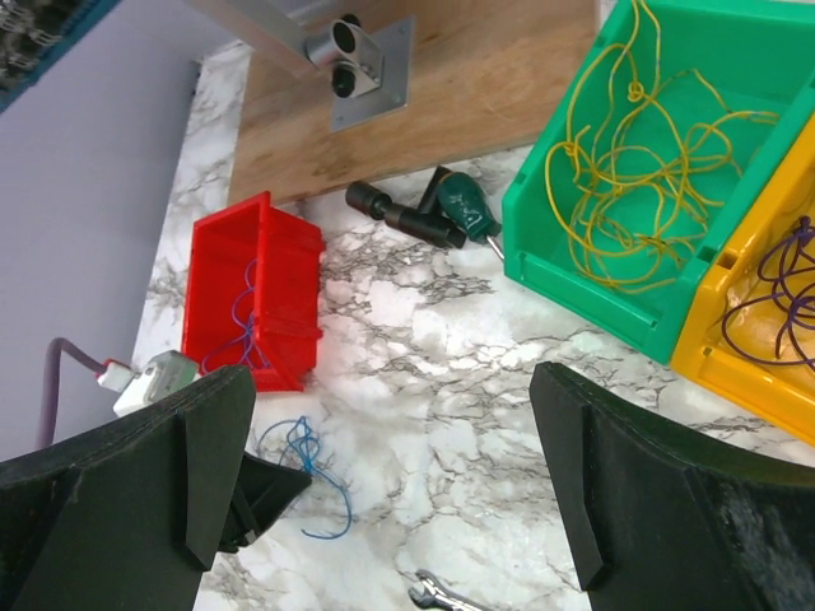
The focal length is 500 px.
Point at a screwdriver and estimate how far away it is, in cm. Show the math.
Pixel: (460, 194)
Opposite edges: (459, 227), (488, 208)
Size in pixels = sqrt((488 - 459)**2 + (227 - 208)**2) = 35 px
Actual size ~ 2.6 cm
Depth = focal length * actual size / size in pixels = 500 * 2.6 / 35 = 37.1 cm
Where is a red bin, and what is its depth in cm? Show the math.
Pixel: (217, 257)
Opposite edges: (188, 284), (318, 297)
Size in pixels = sqrt((318 - 188)**2 + (297 - 284)**2) = 131 px
Actual size ~ 13.2 cm
Depth = focal length * actual size / size in pixels = 500 * 13.2 / 131 = 50.4 cm
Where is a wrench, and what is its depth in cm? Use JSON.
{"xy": [431, 588], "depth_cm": 36.8}
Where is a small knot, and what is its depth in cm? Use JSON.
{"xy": [634, 88], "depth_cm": 31.1}
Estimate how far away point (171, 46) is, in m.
0.768
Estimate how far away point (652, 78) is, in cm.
31.0
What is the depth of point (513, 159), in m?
0.399
